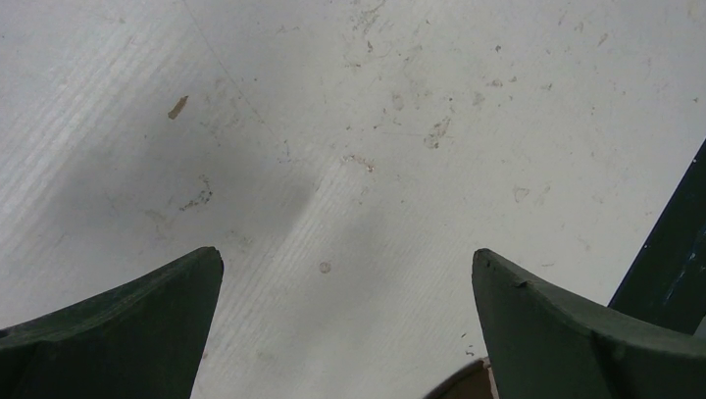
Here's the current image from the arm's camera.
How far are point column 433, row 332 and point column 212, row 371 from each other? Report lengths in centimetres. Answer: 13.8 cm
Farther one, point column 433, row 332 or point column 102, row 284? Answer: point column 433, row 332
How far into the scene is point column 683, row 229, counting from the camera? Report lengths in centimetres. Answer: 36.7 cm
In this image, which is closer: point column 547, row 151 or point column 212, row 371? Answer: point column 212, row 371
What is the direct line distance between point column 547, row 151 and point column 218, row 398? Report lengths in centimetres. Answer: 25.5 cm
